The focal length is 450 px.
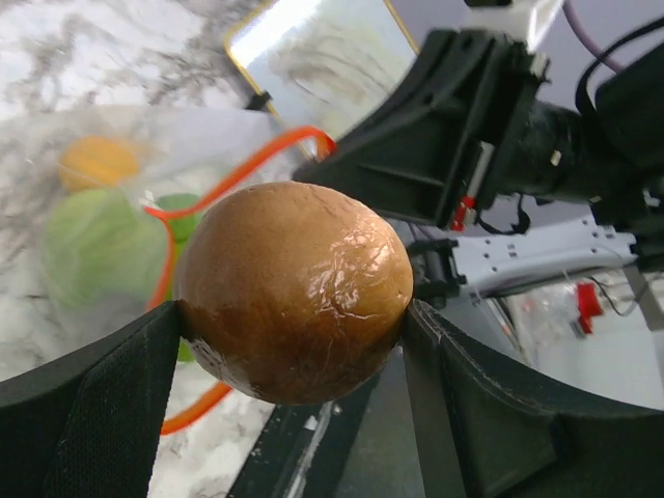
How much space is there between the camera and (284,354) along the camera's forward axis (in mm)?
119

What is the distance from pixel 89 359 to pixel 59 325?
0.979 feet

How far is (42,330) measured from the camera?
32.9cm

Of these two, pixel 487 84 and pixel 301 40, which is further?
pixel 301 40

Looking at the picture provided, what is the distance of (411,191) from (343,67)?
40.3 centimetres

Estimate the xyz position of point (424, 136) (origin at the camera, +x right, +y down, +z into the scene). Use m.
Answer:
(0.048, -0.059, 0.238)

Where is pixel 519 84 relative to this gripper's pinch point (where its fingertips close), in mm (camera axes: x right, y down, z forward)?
(105, -100, 74)

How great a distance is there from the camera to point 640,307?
0.836m

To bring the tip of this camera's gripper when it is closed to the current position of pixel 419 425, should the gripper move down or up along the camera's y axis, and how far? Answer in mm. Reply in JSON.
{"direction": "down", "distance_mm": 29}

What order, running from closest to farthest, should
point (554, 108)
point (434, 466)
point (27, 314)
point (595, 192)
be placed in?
point (434, 466) → point (554, 108) → point (595, 192) → point (27, 314)

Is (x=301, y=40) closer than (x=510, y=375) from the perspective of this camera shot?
No

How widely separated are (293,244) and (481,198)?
151 millimetres

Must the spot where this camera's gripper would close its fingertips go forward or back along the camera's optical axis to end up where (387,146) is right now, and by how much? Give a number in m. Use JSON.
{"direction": "forward", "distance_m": 0.085}

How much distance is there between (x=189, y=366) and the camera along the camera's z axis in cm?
41.4

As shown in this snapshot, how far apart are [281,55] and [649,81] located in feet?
1.424

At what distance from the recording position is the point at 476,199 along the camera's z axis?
9.49 inches

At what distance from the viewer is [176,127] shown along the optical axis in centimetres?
48.2

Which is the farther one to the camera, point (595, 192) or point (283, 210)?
point (595, 192)

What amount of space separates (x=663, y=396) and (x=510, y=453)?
296.2 centimetres

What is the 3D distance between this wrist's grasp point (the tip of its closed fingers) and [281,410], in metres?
0.368

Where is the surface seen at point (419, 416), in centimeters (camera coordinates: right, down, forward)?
(2.4, 4.6, 12.4)

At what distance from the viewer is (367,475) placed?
55.0 centimetres

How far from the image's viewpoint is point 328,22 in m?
0.573

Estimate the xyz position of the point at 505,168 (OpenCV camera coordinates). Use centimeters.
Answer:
(8.9, -4.1, 23.5)

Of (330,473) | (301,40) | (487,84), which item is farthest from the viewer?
(301,40)

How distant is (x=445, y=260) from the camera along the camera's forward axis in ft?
1.808

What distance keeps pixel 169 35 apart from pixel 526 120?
1.462 ft
